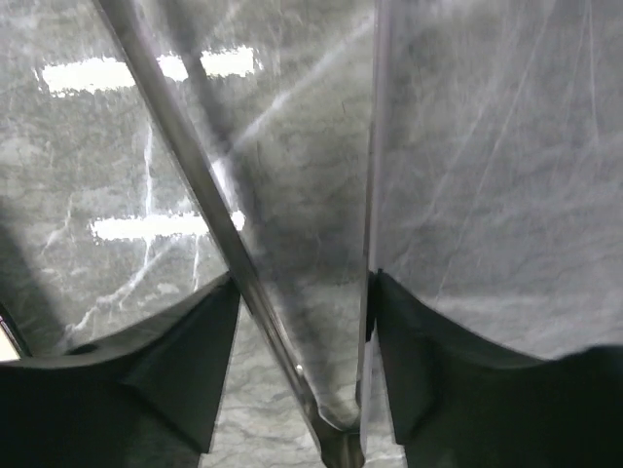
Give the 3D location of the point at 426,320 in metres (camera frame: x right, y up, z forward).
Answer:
(0.026, -0.022, 0.094)

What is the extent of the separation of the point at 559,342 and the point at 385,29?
14.3 centimetres

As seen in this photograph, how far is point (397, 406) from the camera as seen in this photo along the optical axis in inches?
3.99

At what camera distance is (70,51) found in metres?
0.125

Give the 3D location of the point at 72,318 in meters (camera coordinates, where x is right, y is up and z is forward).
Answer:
(-0.111, -0.039, 0.171)

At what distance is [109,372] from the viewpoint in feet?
0.196

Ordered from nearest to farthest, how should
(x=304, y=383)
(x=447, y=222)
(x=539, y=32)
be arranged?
1. (x=539, y=32)
2. (x=447, y=222)
3. (x=304, y=383)

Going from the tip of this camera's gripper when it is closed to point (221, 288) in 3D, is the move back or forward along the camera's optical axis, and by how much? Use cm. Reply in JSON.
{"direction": "back", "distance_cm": 2.6}

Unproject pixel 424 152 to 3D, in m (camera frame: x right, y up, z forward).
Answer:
(0.036, 0.027, 0.131)

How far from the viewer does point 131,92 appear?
0.423 ft

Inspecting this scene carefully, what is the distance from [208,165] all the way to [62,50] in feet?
0.193

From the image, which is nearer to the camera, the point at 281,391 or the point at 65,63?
the point at 65,63

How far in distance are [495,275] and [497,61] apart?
0.255 feet

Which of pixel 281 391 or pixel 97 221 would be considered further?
pixel 281 391

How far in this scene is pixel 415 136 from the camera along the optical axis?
0.129 m

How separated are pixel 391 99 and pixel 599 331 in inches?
5.07

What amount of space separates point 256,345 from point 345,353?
0.130ft

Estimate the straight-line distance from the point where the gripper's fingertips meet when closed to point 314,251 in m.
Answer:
0.012

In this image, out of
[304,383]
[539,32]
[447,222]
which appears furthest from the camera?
[304,383]

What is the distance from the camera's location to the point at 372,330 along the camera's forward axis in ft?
0.525

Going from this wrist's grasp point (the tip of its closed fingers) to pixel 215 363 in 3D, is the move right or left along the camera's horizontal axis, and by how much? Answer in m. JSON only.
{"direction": "left", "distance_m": 0.026}

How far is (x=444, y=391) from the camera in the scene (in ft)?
0.203

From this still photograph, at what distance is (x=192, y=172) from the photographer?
13.9 centimetres

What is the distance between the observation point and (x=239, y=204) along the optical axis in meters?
0.144

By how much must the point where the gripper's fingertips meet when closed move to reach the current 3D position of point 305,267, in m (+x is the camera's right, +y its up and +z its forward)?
(0.000, 0.004, 0.004)

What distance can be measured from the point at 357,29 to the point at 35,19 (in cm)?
10.3

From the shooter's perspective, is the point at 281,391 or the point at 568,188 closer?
the point at 568,188
